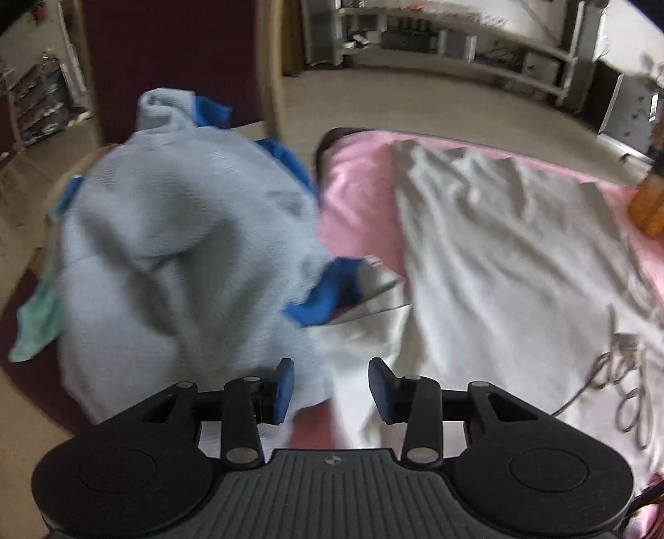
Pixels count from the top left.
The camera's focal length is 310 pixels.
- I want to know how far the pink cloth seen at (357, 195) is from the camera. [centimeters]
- ~38.0 cm
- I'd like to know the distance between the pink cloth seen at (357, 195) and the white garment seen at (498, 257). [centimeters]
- ~19.0 cm
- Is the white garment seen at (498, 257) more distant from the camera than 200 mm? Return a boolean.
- true
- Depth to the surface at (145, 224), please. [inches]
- ~6.5 in
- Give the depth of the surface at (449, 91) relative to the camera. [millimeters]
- ~1547 mm
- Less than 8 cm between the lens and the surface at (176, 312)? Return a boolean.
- false
